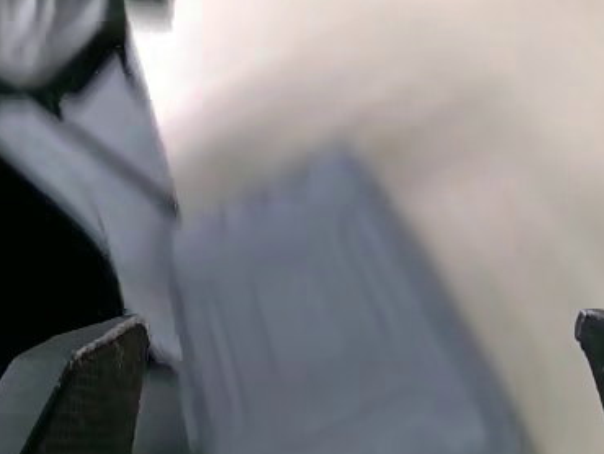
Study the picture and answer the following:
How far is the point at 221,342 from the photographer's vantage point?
1.021ft

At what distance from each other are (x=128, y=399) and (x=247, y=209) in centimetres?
27.5

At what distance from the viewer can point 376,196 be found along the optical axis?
334 millimetres

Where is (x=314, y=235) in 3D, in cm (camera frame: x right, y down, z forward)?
(0.6, 0.5, 33.4)

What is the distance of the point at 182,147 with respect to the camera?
45.8 centimetres

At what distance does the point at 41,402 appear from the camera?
2.60 inches

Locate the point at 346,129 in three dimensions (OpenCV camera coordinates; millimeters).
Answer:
(27, -58, 394)

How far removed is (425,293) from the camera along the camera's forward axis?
0.286 m

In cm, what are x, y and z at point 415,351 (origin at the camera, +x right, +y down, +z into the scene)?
(4.8, 5.3, 26.6)

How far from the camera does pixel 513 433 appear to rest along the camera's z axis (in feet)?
0.735

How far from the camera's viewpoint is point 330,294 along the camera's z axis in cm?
30.5

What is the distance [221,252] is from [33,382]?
0.921ft

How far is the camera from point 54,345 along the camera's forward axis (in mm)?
78

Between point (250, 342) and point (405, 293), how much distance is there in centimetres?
7.8

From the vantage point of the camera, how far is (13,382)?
70mm
